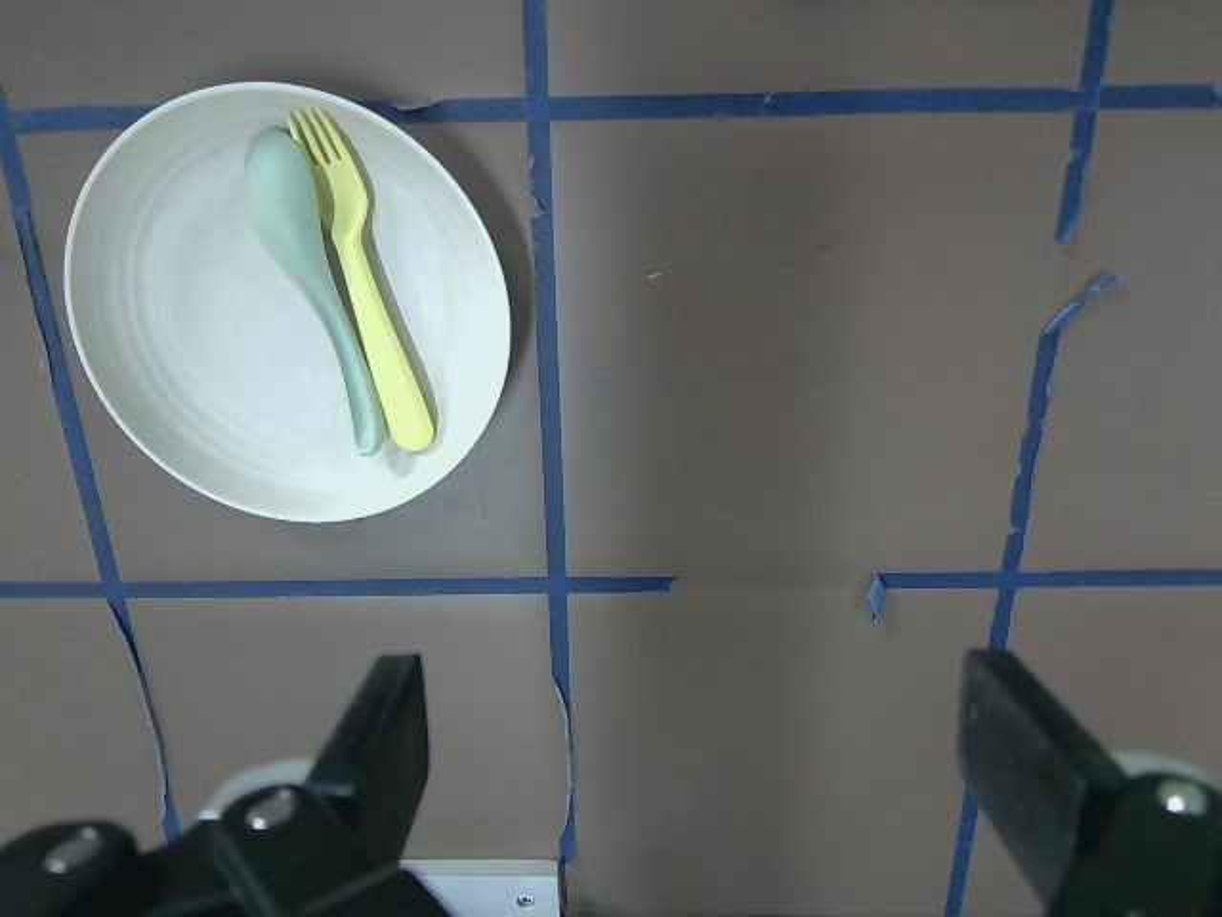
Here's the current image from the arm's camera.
For a two-finger grasp, how wide is the plate? Round it. Answer: I'd put it at 0.20 metres.
Tell me the distance from the viewpoint to the plate. Round it. Answer: That's 0.43 metres.
